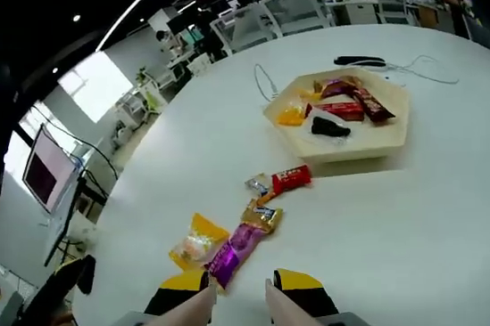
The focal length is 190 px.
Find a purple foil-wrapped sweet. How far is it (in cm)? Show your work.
Pixel: (235, 250)
Edge pixels: (223, 244), (244, 260)
Apparent span = sqrt((244 - 223)**2 + (260 - 244)**2) = 26 px
True span ~ 2.6 cm
Depth = focal length * true span / apparent span = 190 * 2.6 / 26 = 19.0 cm
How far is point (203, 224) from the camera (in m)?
0.22
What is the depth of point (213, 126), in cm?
37.7
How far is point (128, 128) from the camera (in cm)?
383.0
